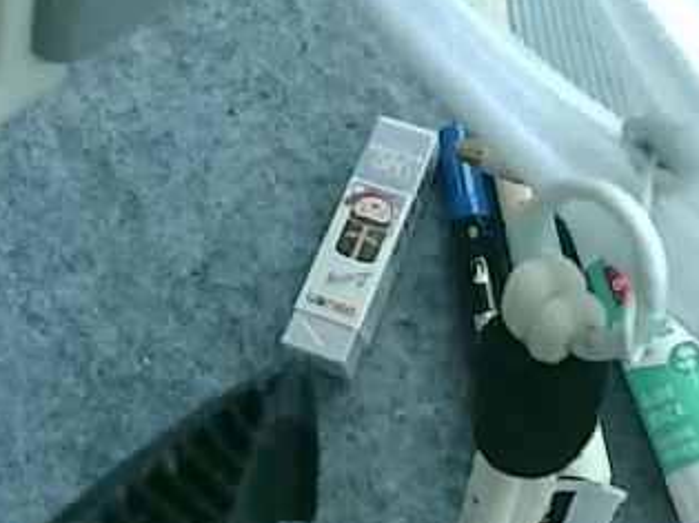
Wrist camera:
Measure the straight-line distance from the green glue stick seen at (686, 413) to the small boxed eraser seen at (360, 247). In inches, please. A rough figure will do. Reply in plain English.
About 3 inches, straight-line.
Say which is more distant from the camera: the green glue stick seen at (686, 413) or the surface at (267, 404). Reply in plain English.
The green glue stick seen at (686, 413) is the farther one.
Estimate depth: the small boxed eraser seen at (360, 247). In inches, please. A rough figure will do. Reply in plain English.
Depth: 9 inches.
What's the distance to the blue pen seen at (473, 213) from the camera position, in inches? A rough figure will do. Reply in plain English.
It's about 9 inches away.
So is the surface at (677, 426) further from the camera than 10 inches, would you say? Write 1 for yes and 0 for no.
0
